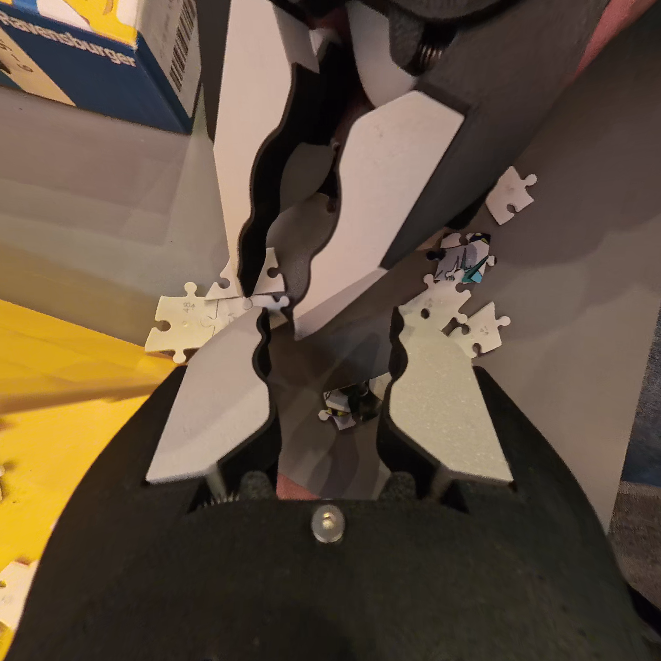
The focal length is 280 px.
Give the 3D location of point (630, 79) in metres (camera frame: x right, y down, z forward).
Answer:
(0.171, -0.143, 0.158)

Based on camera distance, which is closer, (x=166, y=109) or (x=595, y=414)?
(x=166, y=109)

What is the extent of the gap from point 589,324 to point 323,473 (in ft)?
0.59

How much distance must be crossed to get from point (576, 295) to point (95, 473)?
227mm

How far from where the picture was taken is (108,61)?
101 millimetres

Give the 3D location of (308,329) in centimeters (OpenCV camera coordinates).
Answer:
(-1.0, -0.1, 12.4)

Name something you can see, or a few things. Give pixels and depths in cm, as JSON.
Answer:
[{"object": "grey tabletop", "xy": [89, 221], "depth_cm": 13.8}]

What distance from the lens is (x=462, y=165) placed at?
0.06 m

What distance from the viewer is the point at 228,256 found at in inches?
5.70

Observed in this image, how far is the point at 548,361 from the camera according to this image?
0.538ft

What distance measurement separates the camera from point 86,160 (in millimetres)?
136

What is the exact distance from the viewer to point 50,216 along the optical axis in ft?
0.45

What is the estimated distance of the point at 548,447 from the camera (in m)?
0.07

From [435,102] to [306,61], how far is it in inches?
1.67

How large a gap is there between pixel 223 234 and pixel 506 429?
145mm

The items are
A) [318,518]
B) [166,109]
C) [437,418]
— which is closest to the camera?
[318,518]

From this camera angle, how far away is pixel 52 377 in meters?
0.06

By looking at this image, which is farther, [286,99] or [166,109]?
[166,109]
